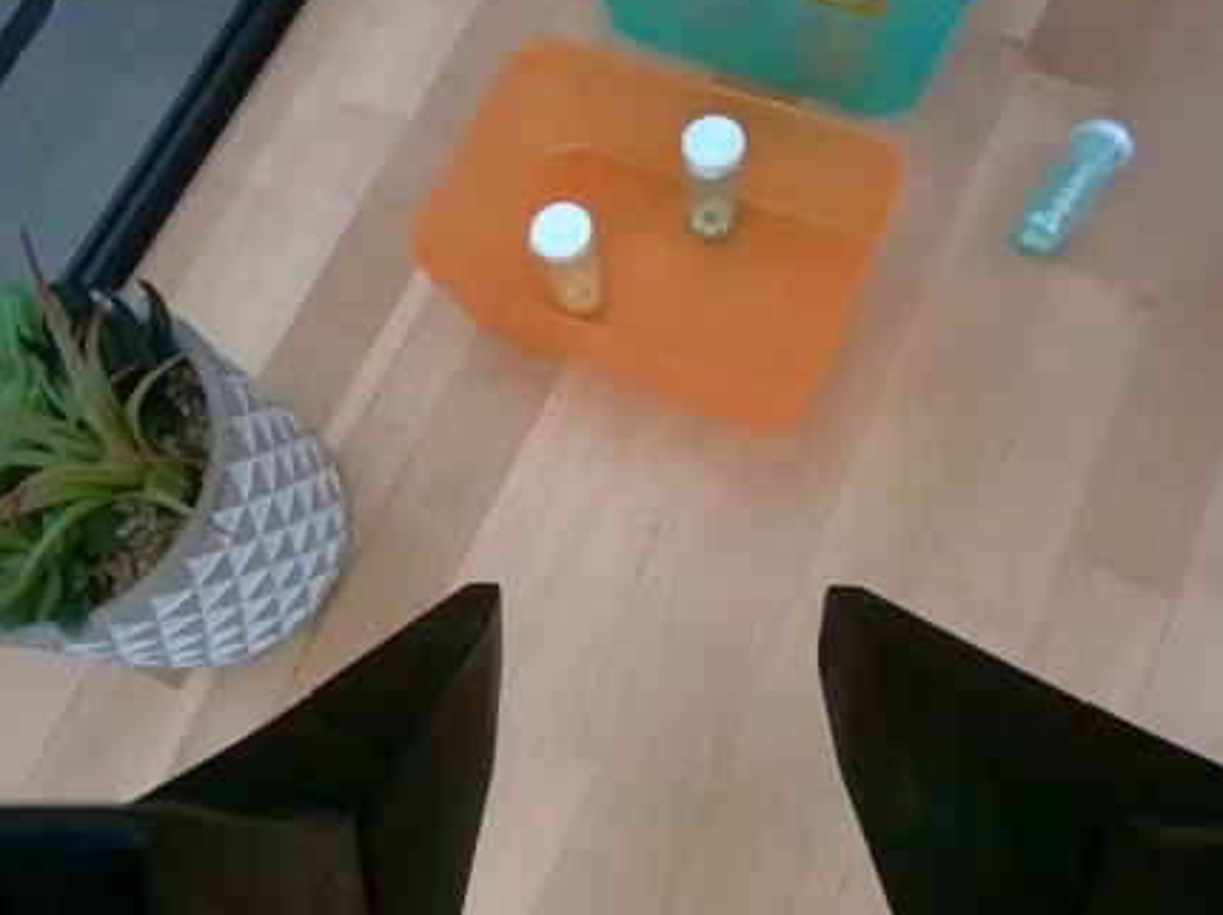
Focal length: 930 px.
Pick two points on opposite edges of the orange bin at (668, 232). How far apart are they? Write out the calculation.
Physical size ≈ 13.5 cm
Edge pixels: (594, 368), (705, 81)
Size in pixels = √((705 − 594)² + (368 − 81)²) = 308 px
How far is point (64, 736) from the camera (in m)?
0.42
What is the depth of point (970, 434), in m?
0.41
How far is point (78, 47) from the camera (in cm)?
168.3
